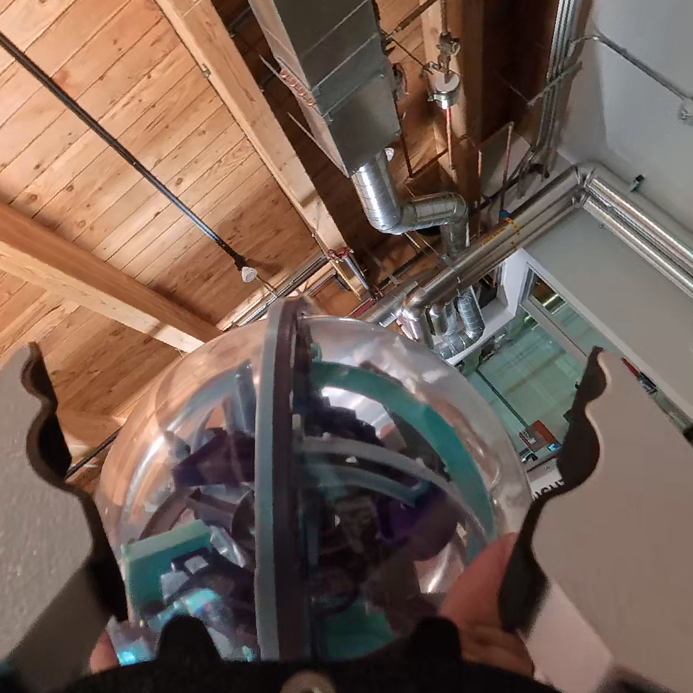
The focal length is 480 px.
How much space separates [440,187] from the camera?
445.2 centimetres

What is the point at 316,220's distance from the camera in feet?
10.315

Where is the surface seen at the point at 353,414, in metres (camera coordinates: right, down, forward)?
(0.001, 0.020, 0.139)

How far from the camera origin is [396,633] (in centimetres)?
11.7

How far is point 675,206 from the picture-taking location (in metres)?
3.330

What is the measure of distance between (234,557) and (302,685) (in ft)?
0.244

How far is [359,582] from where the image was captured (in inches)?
4.61

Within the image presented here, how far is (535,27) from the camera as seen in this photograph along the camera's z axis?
332.3 cm

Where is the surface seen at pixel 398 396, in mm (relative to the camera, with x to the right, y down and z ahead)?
(15, 16, 148)

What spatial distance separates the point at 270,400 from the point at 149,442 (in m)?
0.048

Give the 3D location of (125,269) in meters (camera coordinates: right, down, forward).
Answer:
(-1.411, -0.475, 2.958)

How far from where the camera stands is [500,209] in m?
3.907

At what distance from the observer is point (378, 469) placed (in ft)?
0.423

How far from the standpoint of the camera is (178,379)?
15.3 centimetres
